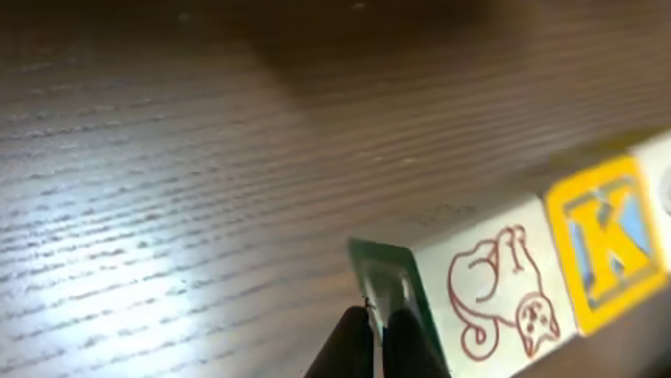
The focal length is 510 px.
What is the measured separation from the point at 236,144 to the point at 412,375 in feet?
0.307

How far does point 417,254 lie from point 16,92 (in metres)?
0.096

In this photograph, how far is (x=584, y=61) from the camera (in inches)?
8.02

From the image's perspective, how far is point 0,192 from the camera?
0.402 ft

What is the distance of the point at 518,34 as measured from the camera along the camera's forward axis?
181 millimetres

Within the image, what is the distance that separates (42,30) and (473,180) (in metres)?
0.149

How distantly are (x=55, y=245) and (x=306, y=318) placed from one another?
0.083 m

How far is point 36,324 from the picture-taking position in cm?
13.8

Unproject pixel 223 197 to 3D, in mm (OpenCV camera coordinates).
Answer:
(-32, 2, 149)

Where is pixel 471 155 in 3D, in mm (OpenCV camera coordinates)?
(53, -13, 192)

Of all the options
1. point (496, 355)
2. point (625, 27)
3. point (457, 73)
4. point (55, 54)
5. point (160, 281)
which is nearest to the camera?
point (496, 355)

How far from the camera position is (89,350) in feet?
0.486

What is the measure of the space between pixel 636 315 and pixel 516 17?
239 mm

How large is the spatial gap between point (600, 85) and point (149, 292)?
0.199 meters

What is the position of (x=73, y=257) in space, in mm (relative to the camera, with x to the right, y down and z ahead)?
(-67, 18, 137)

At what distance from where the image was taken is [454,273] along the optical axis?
83 millimetres

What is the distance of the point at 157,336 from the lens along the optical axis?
15.7 cm

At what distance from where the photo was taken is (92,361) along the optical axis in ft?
0.491

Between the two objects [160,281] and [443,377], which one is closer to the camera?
[443,377]

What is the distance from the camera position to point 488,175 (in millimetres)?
200

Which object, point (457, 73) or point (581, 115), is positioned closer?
point (457, 73)

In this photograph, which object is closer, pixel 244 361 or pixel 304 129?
pixel 304 129

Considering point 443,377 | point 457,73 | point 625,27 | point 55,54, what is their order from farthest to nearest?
1. point 625,27
2. point 457,73
3. point 55,54
4. point 443,377
